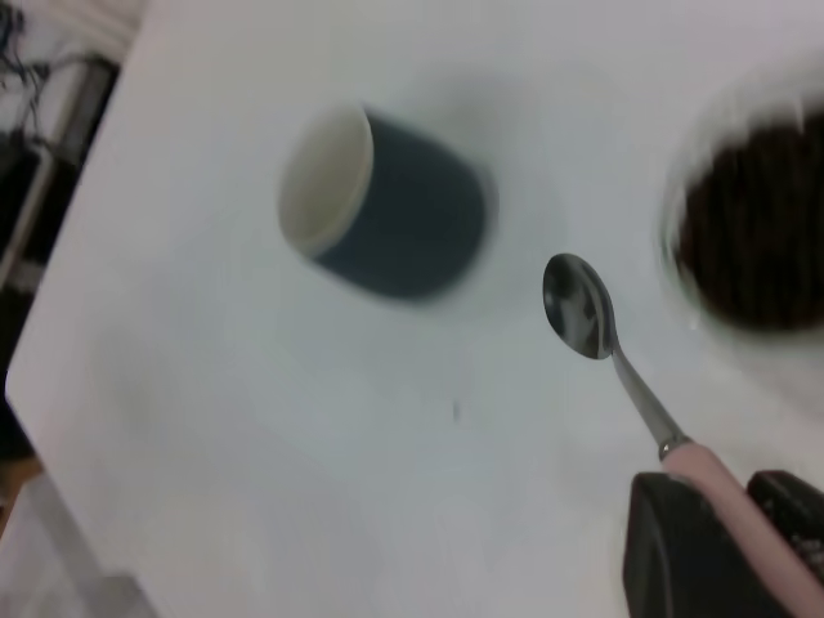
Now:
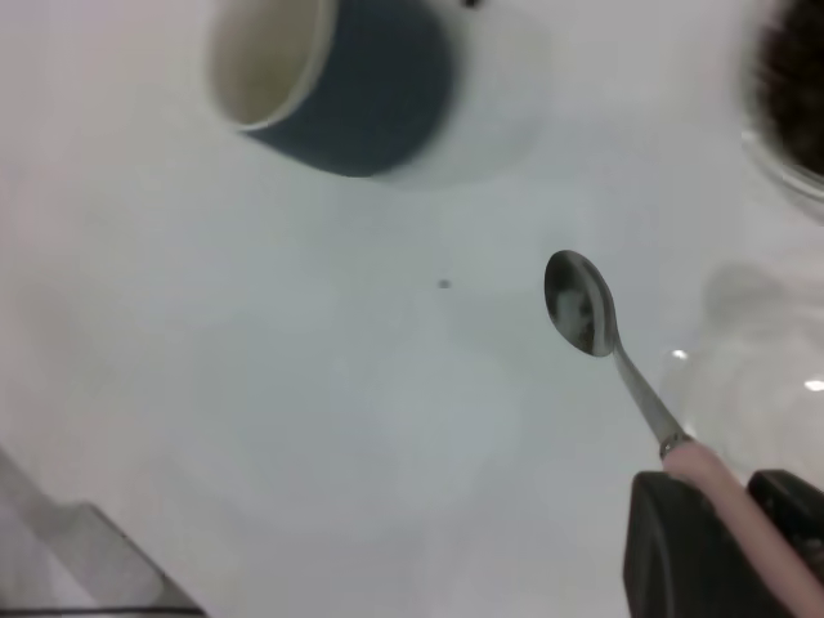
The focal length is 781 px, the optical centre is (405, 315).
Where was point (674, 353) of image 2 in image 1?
hidden
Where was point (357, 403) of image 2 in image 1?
[370, 507]
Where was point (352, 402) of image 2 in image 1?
[366, 506]
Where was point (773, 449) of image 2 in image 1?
hidden
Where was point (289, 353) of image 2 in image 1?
[321, 453]
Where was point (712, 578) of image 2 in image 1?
on the gripper
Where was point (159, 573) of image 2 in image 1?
out of view
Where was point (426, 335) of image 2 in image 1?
[438, 450]
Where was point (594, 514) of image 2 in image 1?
out of view
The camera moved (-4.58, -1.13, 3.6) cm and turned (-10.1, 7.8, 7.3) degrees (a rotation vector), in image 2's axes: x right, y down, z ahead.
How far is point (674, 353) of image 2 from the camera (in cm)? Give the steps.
Match in image 1: hidden, so can't triangulate
Estimated depth ≈ 30.7 cm
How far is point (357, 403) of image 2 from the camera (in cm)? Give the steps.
Match in image 1: (370, 507)
Lens distortion: small
Corrected for the turn = (370, 507) rotated by (10.1, -7.8, -7.3) degrees = (280, 377)
Disparity in x = 280 − 357 = -77 px
Pixels from centre = 280 − 405 = -125 px
Depth = (focal length × move right − pixels from centre × move ahead) ÷ disparity = (781 × (-4.58) − (-125) × 3.6) ÷ (-77) = (-3576.98 − (-450)) ÷ (-77) = -3126.98 ÷ (-77) = 40.6 cm
